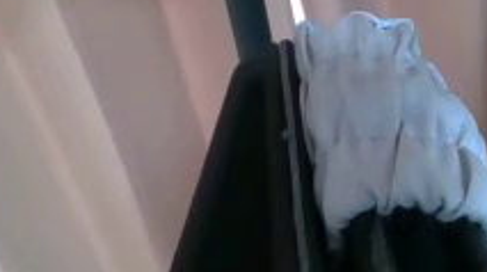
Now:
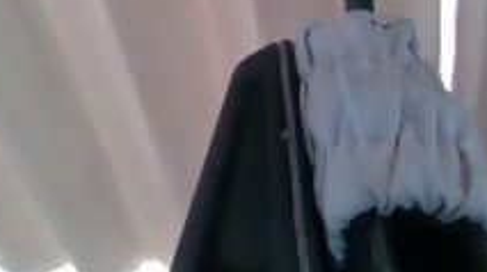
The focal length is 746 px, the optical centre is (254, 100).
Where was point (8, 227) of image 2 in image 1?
out of view
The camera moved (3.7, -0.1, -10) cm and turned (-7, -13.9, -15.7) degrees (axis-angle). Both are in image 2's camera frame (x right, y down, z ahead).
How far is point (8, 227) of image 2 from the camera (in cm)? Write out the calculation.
In image 1: out of view, so can't triangulate
Depth by eye ≈ 119.7 cm
